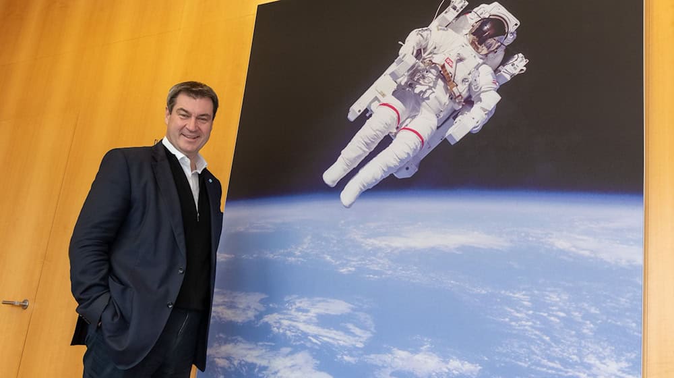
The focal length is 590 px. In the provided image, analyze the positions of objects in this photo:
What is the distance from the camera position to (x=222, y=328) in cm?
248

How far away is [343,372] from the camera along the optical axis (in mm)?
2166

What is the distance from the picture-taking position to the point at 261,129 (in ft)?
8.78

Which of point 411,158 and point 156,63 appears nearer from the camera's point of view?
point 411,158

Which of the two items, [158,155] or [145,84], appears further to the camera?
[145,84]

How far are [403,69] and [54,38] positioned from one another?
7.75ft

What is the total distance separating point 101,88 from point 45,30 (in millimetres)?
763

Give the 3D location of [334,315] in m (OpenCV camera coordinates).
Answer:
(-0.01, 0.48, 2.24)

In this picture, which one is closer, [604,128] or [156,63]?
[604,128]

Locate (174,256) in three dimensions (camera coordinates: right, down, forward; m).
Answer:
(-0.49, 0.20, 1.79)

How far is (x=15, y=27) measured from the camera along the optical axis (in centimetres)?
382

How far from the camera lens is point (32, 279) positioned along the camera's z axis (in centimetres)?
307

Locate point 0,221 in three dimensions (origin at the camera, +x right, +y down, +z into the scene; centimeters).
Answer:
(-188, 18, 331)

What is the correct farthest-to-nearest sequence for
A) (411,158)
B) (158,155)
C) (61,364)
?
(61,364) > (411,158) > (158,155)

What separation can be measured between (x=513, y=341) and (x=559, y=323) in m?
0.15

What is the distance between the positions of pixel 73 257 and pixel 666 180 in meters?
1.81

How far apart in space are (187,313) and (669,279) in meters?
1.46

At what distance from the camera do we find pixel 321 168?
8.07 feet

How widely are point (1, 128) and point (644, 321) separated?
3497 mm

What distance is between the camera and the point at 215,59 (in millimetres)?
2959

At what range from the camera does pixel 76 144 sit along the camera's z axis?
322 cm

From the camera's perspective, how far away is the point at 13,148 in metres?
3.43

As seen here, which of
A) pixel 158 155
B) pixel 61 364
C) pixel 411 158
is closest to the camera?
pixel 158 155
